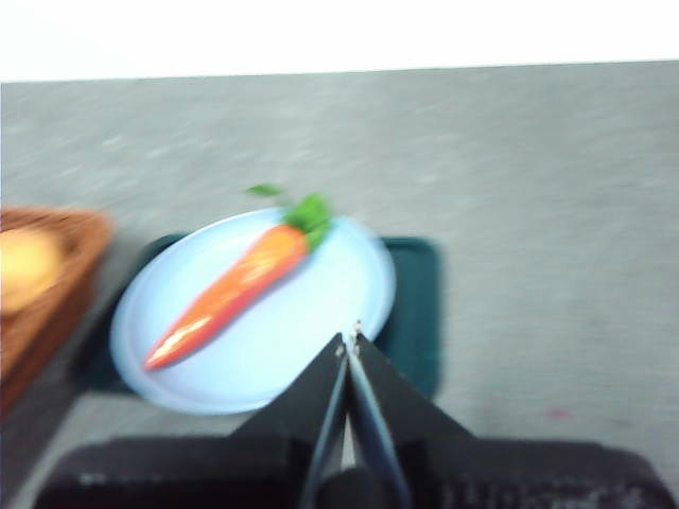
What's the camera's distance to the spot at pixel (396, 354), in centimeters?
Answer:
roughly 33.5 centimeters
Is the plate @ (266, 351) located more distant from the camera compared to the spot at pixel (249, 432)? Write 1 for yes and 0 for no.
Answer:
1
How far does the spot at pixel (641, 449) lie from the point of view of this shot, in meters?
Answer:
roughly 0.276 meters
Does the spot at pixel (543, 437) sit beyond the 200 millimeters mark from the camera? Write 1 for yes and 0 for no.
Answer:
1
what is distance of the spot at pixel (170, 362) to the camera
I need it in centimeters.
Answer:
roughly 33.3 centimeters
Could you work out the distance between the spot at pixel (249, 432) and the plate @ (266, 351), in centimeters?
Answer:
roughly 27.3 centimeters
